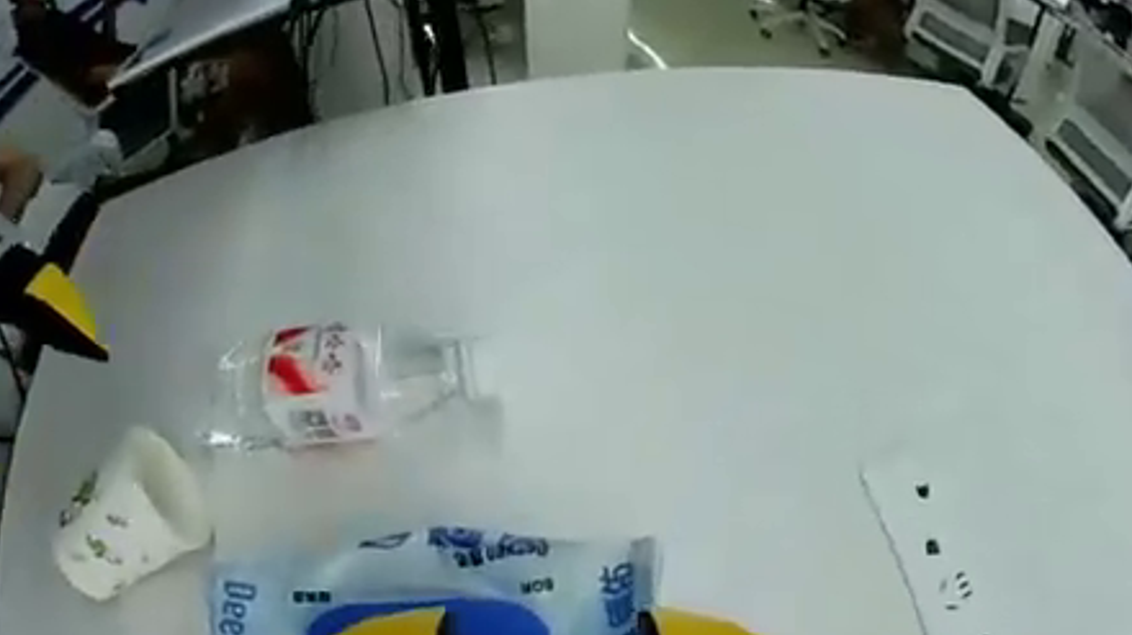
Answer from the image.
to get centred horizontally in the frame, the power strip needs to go left.
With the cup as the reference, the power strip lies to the right in the picture.
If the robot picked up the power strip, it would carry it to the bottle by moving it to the left in the frame.
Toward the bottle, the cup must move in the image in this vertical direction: up.
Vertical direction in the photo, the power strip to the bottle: up.
